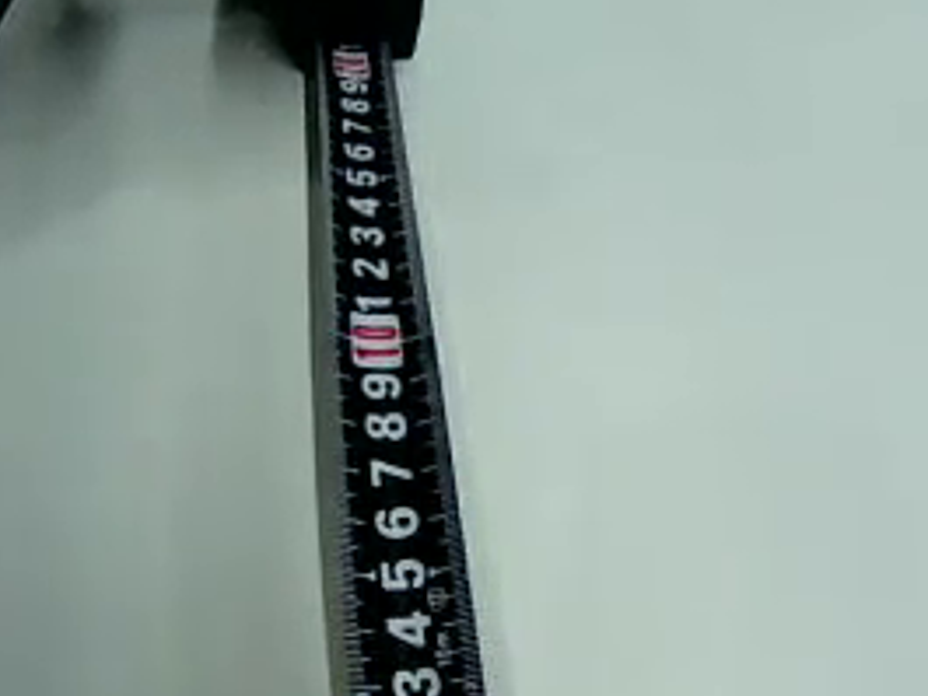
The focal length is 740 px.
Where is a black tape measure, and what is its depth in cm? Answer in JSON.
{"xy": [411, 687], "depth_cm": 12.3}
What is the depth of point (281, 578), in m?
0.144
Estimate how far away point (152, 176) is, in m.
0.191
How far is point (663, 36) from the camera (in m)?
0.212
